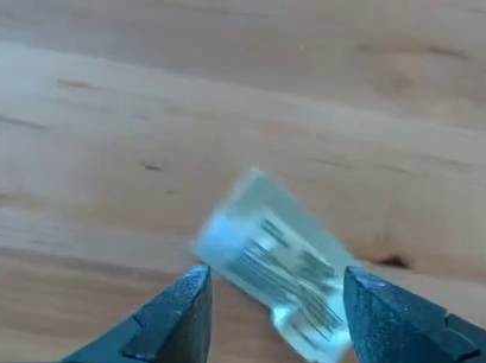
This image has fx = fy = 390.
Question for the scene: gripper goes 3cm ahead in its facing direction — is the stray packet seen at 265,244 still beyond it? no
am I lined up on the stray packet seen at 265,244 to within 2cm yes
